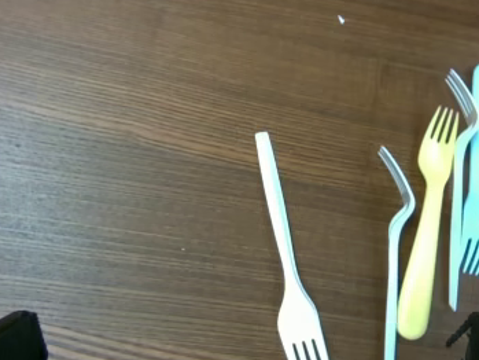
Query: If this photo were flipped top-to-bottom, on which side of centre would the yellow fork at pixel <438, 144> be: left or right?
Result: Right
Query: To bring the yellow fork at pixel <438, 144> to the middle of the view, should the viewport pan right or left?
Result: Right
